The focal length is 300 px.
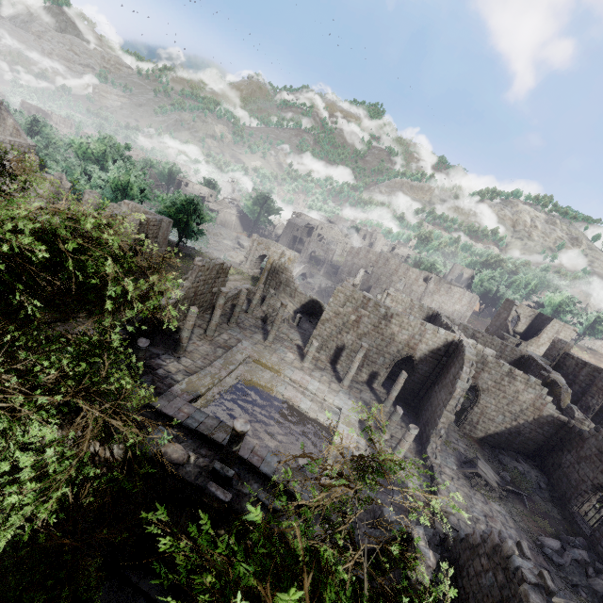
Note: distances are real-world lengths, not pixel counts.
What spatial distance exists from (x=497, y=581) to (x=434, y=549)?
340 centimetres

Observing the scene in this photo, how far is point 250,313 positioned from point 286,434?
553 inches

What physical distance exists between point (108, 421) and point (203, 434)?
10346 millimetres

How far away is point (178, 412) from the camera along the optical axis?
566 inches

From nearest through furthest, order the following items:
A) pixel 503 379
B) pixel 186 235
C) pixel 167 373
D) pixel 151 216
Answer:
pixel 167 373, pixel 503 379, pixel 151 216, pixel 186 235

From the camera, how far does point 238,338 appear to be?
2380cm

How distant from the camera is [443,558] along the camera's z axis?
12477 millimetres

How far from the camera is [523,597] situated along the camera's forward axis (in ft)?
28.6

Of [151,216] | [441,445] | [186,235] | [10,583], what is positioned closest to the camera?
[10,583]

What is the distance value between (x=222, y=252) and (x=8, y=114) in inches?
1552

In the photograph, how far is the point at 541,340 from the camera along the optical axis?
3756cm

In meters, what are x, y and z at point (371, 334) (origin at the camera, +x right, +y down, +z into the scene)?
(5.87, 2.80, 25.23)

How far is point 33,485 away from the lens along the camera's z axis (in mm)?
3264

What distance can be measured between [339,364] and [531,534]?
1550cm

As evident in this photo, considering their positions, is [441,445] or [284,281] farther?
[284,281]

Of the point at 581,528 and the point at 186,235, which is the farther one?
the point at 186,235

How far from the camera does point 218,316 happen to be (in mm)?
21516

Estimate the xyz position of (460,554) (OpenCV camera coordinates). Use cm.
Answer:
(634, 1010, 1204)

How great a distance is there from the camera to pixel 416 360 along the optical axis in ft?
80.7

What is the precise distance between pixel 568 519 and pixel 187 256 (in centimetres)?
4686

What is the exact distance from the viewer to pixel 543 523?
17938 millimetres

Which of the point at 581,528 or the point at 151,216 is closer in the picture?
the point at 581,528

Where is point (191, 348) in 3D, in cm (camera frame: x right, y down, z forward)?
(-736, 313, 2020)
